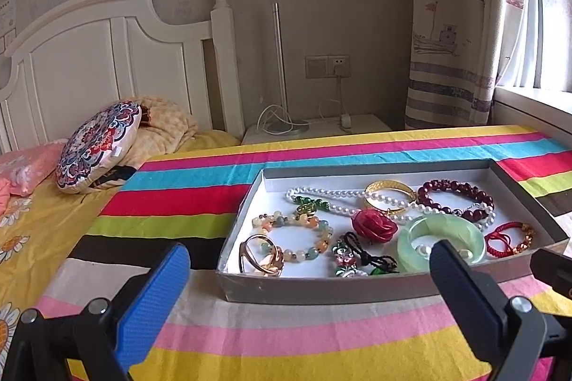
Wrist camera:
Q1. I need the width of the red rose brooch at pixel (375, 226). Give it in millimeters.
A1. 39 millimetres

Q2. If you measured straight from the patterned cushion at pixel (99, 148) to the red rose brooch at pixel (375, 226) with a ruler, what would you get? Give it in millimeters.
A2. Straight line: 758 millimetres.

Q3. What's the 3D distance the white headboard at pixel (113, 61) to the shallow grey tray at pixel (335, 292)? Give it in millimeters.
A3. Estimated: 1215 millimetres.

Q4. Which of the two, the red rose brooch at pixel (375, 226) or the shallow grey tray at pixel (335, 292), is further from the camera?
A4. The farther one is the red rose brooch.

Q5. Say the depth of the white headboard at pixel (113, 61). Give it in millimeters.
A5. Close to 932 millimetres.

